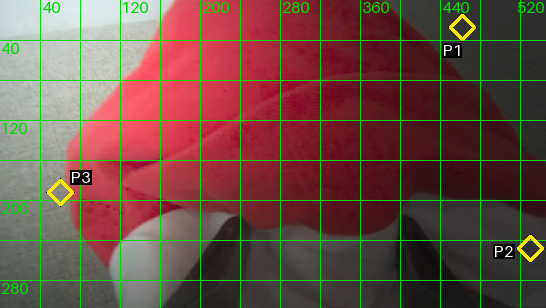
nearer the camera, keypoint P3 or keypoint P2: Keypoint P2.
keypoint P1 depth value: 34.1 cm.
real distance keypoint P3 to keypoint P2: 17.1 cm.
